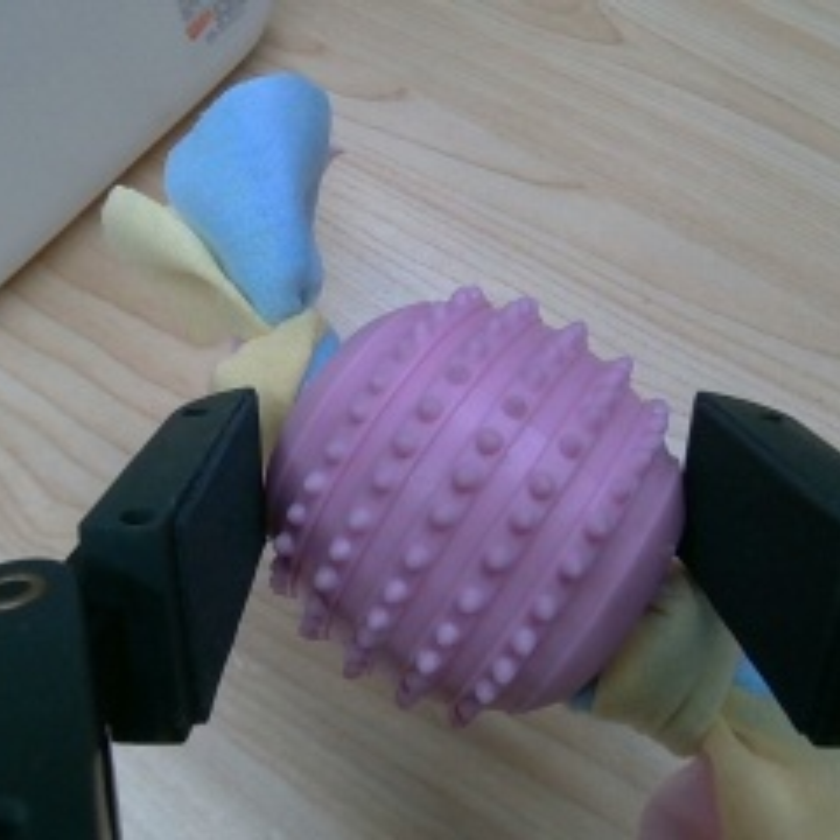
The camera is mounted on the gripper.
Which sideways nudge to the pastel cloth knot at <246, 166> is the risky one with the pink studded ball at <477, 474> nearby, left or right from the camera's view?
right
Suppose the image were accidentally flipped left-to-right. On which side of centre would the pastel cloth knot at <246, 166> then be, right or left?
right
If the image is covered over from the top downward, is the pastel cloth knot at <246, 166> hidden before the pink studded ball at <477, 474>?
yes
